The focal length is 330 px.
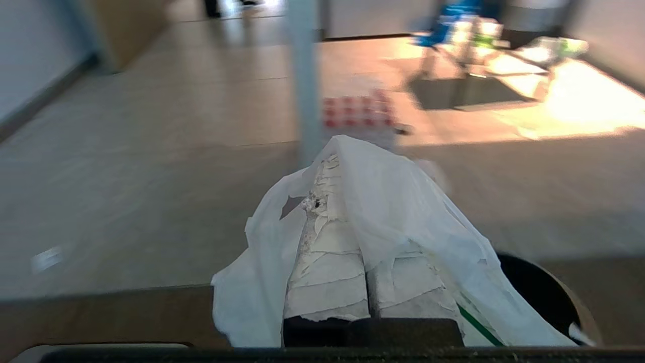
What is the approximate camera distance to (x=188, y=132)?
1374mm

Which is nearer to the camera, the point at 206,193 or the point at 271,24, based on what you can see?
the point at 206,193

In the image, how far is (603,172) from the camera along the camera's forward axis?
3.694 feet

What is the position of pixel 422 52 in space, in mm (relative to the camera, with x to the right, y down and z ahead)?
(608, -802, 1980)

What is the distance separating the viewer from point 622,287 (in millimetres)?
805

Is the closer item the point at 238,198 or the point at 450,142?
the point at 238,198

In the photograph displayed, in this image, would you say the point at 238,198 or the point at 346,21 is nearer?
the point at 238,198

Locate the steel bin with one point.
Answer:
[549, 292]

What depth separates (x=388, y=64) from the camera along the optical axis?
6.101 feet

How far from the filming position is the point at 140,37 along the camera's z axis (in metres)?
2.12

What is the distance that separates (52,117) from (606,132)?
242.7cm

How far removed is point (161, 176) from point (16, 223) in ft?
1.42

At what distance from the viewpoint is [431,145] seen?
1.26 meters

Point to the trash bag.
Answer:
(403, 212)

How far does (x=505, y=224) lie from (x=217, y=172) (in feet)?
3.13

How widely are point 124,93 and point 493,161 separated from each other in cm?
176.9

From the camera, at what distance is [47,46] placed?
162.6cm

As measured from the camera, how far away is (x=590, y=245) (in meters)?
0.90

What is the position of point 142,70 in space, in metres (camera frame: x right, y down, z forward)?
(-1.058, -0.668, 1.905)
